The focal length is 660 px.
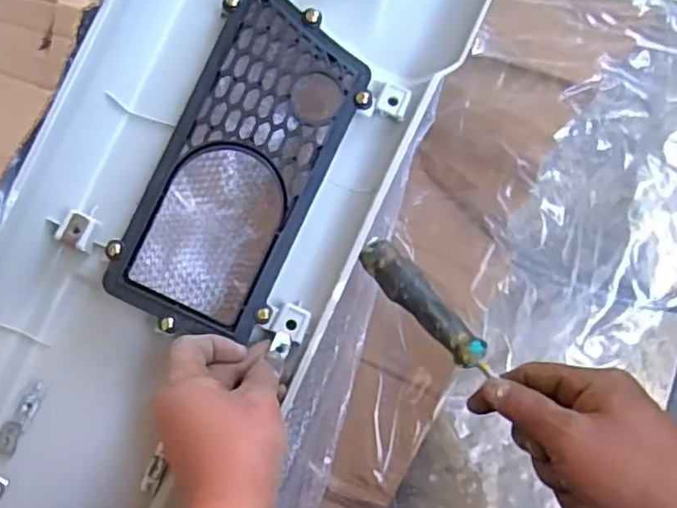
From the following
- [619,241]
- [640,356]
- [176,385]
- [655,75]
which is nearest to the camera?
[176,385]

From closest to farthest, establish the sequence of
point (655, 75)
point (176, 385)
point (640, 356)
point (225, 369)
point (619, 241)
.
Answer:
point (176, 385) → point (225, 369) → point (655, 75) → point (619, 241) → point (640, 356)

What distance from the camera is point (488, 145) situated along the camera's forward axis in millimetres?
562

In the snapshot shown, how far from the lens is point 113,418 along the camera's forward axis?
1.688 ft

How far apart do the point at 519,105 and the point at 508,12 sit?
9.4 cm

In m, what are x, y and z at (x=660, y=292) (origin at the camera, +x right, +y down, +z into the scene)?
(0.273, 0.035, 0.628)

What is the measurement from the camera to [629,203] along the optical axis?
594mm

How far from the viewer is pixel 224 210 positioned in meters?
0.589

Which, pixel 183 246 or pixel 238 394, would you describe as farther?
pixel 183 246

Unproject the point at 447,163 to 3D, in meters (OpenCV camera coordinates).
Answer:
(0.090, -0.077, 0.598)

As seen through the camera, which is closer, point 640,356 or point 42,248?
point 42,248

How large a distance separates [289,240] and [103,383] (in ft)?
0.631

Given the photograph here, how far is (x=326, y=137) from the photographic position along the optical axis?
0.522 meters

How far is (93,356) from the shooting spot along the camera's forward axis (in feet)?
1.686

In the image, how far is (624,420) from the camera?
39.0 centimetres

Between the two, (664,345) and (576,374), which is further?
(664,345)

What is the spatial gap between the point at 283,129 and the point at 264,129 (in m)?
0.015

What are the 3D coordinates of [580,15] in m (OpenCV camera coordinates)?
(0.187, -0.190, 0.574)

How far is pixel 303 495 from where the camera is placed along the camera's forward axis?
514 mm

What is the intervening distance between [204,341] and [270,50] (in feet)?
0.768

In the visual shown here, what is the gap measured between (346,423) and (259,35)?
0.319 metres

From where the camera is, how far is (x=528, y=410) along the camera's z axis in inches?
16.41

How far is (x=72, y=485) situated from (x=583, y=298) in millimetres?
462
